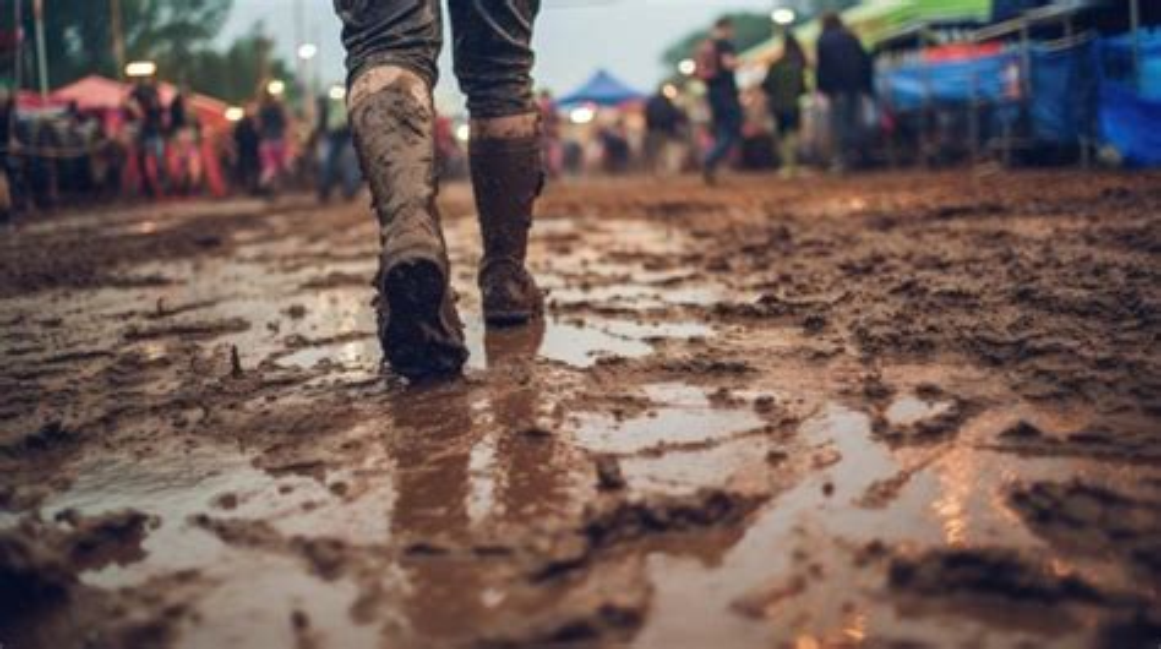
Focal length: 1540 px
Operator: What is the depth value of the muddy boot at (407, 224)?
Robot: About 1.94m from the camera.
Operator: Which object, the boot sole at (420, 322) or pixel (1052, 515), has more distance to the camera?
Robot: The boot sole at (420, 322) is further.
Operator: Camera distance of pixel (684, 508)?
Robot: I'd estimate 1.50m.
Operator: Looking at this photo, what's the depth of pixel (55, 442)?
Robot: Somewhere near 1.79m.
